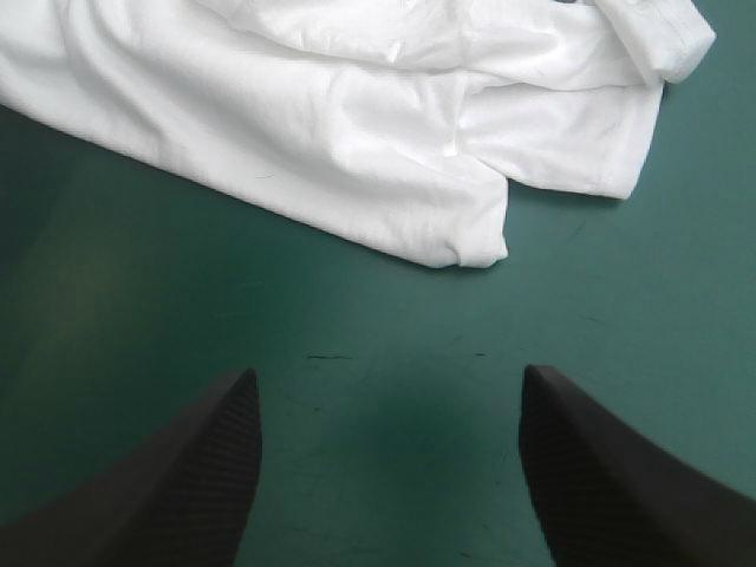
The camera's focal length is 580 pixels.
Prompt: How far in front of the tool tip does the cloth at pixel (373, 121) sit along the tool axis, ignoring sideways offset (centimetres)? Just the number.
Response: 21.2

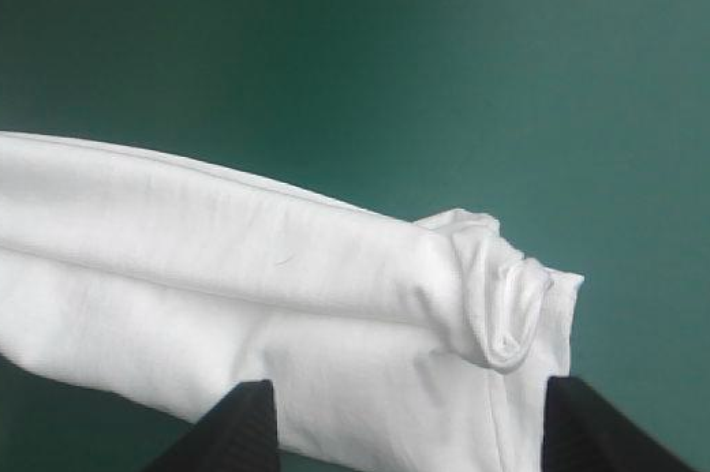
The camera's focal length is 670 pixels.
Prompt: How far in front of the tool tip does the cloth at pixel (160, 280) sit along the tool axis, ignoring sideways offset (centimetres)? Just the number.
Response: 19.6

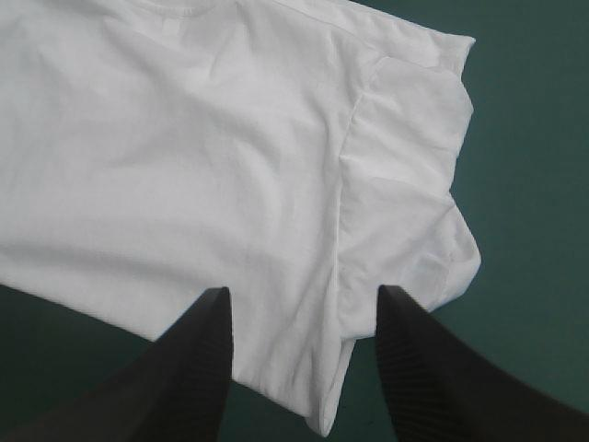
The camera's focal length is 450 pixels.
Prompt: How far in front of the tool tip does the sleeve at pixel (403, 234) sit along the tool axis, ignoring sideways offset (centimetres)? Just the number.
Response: 18.1

